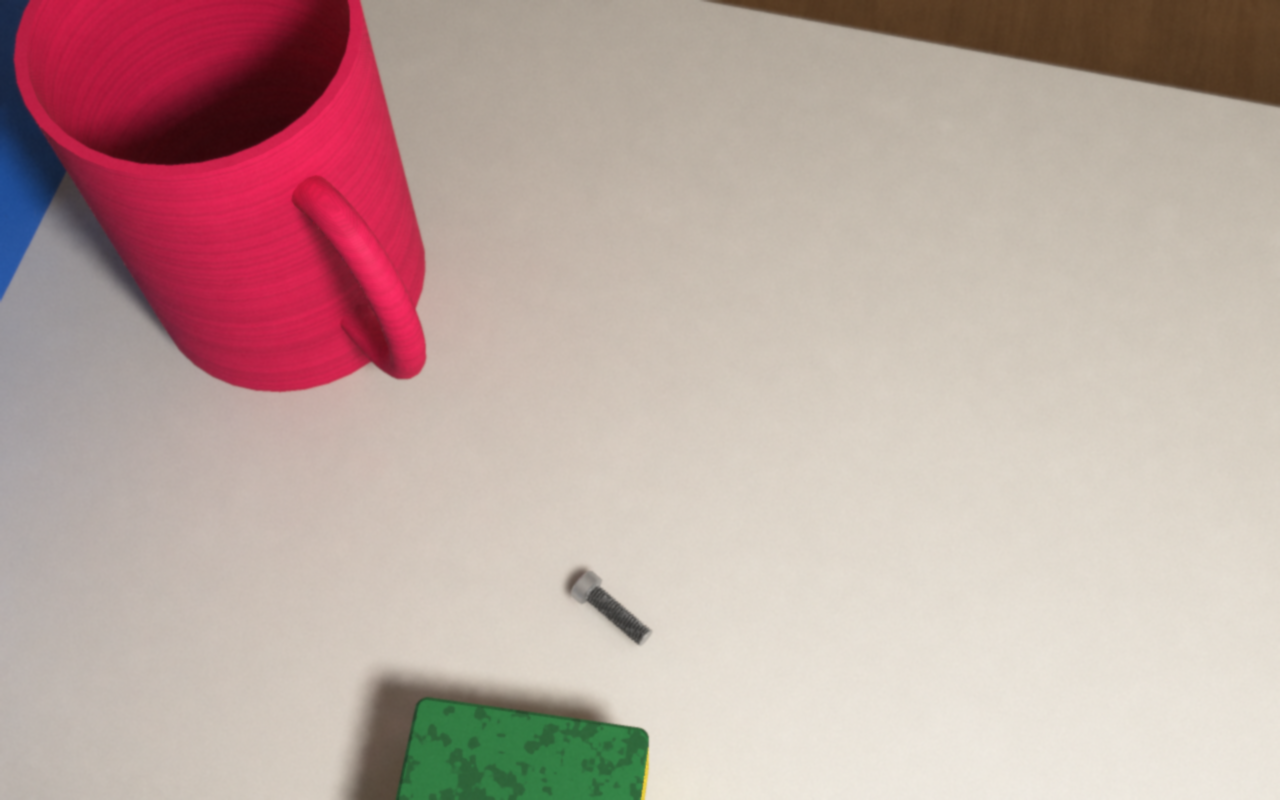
sensor-to-mug at (252, 206) distance: 35 centimeters.
closer to camera (the spot at (459, 784) vs the bolt at (609, 607)): The spot at (459, 784).
real distance the bolt at (609, 607) to the spot at (283, 348): 12 centimeters.
closer one (the spot at (37, 86), the spot at (13, 85)): The spot at (37, 86).
real distance the mug at (252, 206) to the spot at (1085, 223): 26 centimeters.
distance the spot at (13, 85) to the spot at (52, 117): 9 centimeters.
